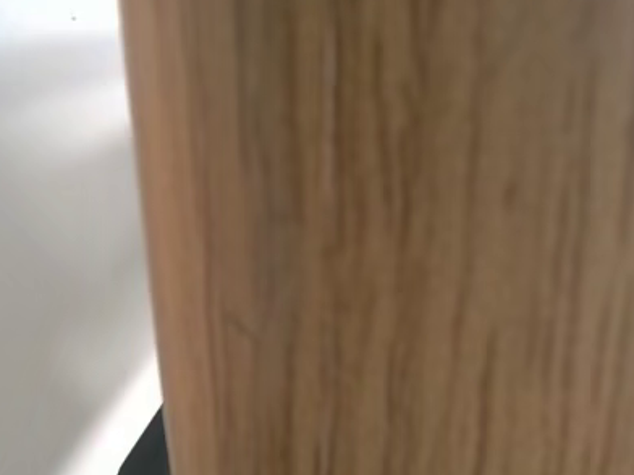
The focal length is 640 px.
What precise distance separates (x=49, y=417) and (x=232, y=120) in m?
0.155

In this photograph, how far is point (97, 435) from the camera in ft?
0.603

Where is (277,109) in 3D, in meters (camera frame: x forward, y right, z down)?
(0.049, -0.003, -0.010)

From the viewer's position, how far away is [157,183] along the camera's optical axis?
0.053 metres

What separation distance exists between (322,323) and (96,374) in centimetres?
16.0

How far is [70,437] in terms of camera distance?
176 millimetres

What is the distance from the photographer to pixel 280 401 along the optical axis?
0.183 ft

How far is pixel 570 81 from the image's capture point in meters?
0.049

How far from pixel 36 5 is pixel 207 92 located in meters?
0.252

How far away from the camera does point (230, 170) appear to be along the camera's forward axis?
0.165ft

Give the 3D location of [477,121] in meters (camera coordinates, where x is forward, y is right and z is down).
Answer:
(0.049, 0.012, -0.009)

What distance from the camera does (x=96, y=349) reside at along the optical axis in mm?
198

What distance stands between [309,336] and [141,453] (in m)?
0.034

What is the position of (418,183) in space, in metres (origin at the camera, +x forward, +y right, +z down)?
(0.051, 0.008, -0.004)

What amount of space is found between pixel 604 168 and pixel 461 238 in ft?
0.039

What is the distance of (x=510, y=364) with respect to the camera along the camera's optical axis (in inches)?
2.19

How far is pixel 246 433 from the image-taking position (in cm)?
5.6

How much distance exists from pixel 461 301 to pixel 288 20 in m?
0.026
